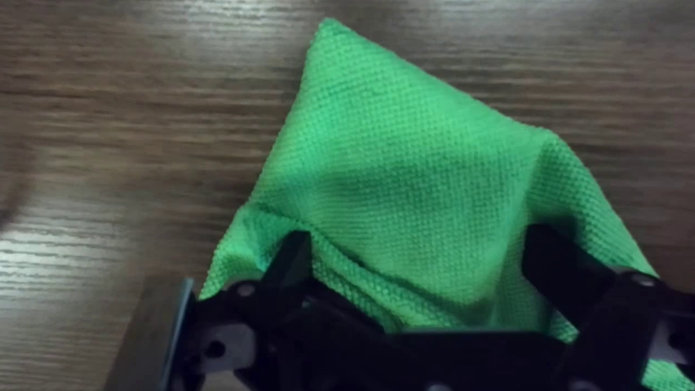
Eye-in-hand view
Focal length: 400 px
what is distance of pixel <131, 310> to the camera
(A) 17.2 centimeters (B) 29.7 centimeters (C) 9.9 centimeters
Answer:
A
How much distance lies between pixel <131, 310> and pixel <225, 108>, point to point?
(A) 9.6 centimeters (B) 4.9 centimeters (C) 18.7 centimeters
Answer:
A
Distance of pixel <90, 73> from camera < 20 centimeters?
(A) Yes (B) No
Answer:
A
What's the straight distance from pixel <303, 35> over to pixel <422, 225>?
(A) 16.1 centimeters (B) 8.0 centimeters
Answer:
B
distance from camera to pixel <303, 35>?
(A) 28.8 centimeters (B) 116.9 centimeters (C) 14.3 centimeters (D) 58.0 centimeters
Answer:
C
Pixel <90, 73> and pixel <224, 272>: distance?
(A) 8.9 centimeters (B) 4.4 centimeters (C) 6.3 centimeters
Answer:
A
Need depth of pixel <225, 108> from the camera.
(A) 4.4 centimeters (B) 15.0 centimeters (C) 8.1 centimeters
Answer:
B
